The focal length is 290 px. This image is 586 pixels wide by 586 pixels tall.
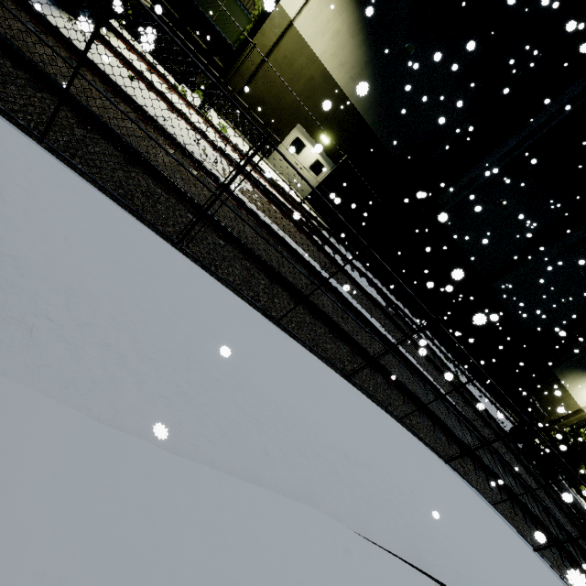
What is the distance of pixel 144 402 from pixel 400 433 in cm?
554

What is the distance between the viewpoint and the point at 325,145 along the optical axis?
51.6ft

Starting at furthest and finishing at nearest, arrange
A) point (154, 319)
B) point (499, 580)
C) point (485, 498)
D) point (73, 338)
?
point (485, 498) → point (499, 580) → point (154, 319) → point (73, 338)

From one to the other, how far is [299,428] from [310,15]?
55.2ft

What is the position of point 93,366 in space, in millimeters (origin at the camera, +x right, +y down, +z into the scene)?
(-1764, 653, 2596)

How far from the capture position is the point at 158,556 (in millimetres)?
1908

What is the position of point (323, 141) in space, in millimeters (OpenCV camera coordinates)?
(1629, -8049, 15562)

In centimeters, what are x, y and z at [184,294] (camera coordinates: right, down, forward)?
(-147, 2, 397)

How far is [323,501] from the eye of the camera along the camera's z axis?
3.66 meters

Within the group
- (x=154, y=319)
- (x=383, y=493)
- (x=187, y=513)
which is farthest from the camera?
(x=383, y=493)

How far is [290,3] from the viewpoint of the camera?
12422mm

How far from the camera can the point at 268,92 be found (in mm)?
14477

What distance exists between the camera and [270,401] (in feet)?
12.6

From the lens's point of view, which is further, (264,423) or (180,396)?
(264,423)

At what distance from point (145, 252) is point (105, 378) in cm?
189

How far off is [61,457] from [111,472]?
12.7 inches

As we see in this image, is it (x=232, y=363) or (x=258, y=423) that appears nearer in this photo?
(x=258, y=423)

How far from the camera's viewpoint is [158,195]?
4863 mm

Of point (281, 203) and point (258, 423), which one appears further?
point (281, 203)

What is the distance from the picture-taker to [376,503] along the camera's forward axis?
4.26 m

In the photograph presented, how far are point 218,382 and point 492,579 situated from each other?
6.30 m

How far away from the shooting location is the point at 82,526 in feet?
5.69

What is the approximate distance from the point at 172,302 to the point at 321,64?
1528 cm
